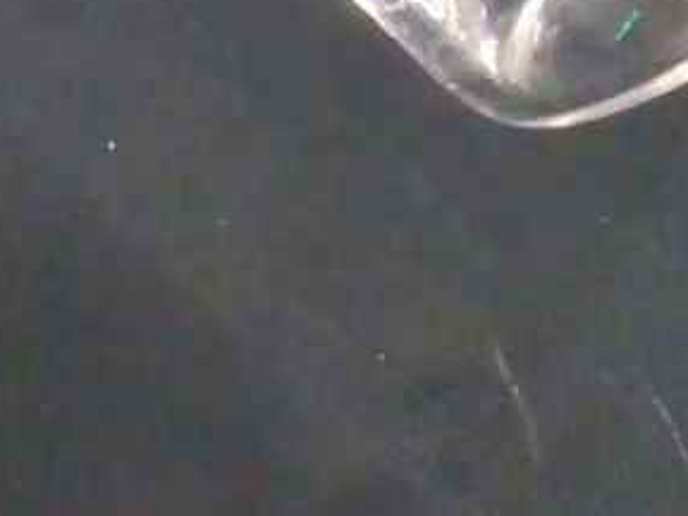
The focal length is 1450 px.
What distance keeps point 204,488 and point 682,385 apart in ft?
0.338

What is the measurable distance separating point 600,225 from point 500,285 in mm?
27

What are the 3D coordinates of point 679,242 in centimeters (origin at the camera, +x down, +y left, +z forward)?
(-0.3, -6.8, 30.5)

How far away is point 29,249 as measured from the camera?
0.248 metres

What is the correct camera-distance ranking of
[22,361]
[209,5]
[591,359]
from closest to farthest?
[22,361]
[209,5]
[591,359]

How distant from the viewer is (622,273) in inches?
11.73

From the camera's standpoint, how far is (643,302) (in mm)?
299

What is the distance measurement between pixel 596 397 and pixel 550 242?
3.1cm

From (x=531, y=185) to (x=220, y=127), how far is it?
66 millimetres

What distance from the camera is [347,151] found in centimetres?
27.6

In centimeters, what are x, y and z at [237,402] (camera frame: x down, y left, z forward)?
(2.6, 1.9, 26.0)

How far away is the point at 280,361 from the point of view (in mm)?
265

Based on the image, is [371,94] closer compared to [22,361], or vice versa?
[22,361]

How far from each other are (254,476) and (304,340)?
2.6cm

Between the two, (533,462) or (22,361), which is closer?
(22,361)

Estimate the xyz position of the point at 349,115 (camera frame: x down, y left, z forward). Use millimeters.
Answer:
(-27, -1, 277)

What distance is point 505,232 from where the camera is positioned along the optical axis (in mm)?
288

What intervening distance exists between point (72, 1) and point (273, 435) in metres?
0.086

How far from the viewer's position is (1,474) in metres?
0.241

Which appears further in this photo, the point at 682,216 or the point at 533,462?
the point at 682,216

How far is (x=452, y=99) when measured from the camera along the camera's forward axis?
28.7cm

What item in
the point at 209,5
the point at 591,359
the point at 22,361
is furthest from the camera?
the point at 591,359

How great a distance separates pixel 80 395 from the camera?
24.8 centimetres
